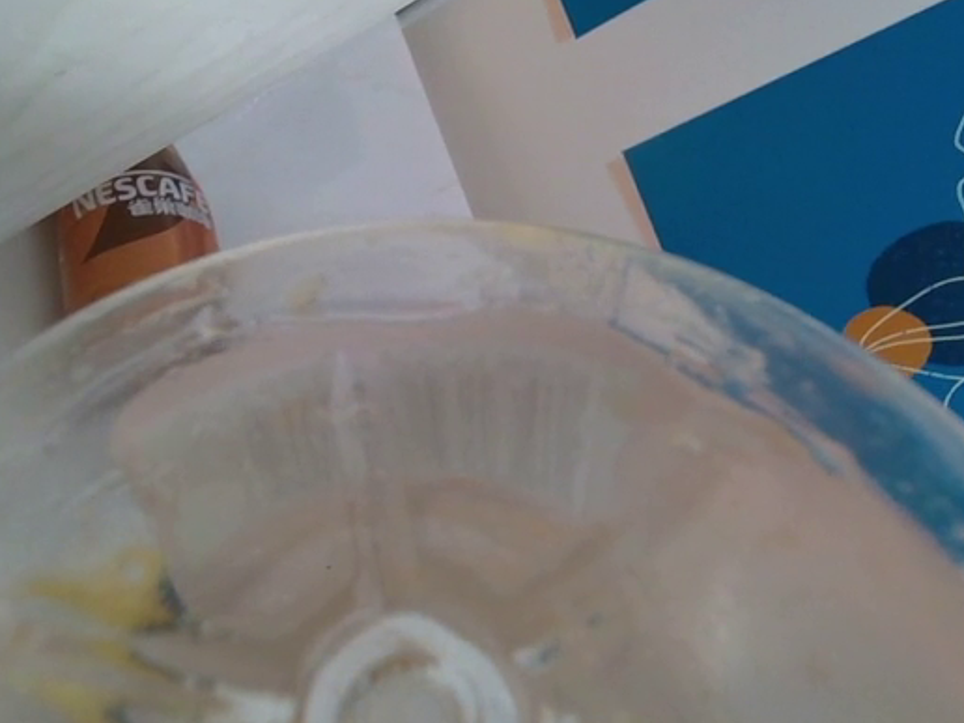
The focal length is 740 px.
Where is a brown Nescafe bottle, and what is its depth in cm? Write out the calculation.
Location: (139, 223)
Edge pixels: (59, 256), (202, 195)
Span in pixels = sqrt((202 - 59)^2 + (256 - 195)^2) = 155 px
Physical span ≈ 5.5 cm
Depth = focal length * physical span / span in pixels = 740 * 5.5 / 155 = 26.3 cm
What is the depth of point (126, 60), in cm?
12.3
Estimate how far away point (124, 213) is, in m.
0.260
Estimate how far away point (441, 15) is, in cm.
71.0
